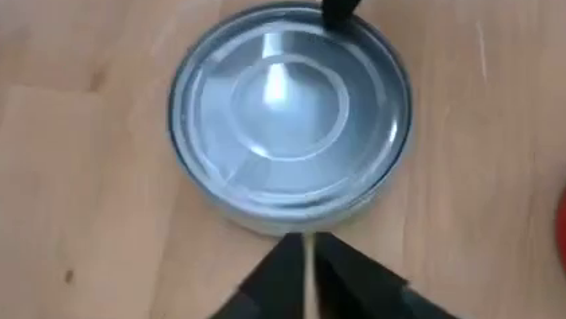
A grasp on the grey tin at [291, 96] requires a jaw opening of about 3.3in.
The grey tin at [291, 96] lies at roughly 6.1in from the camera.
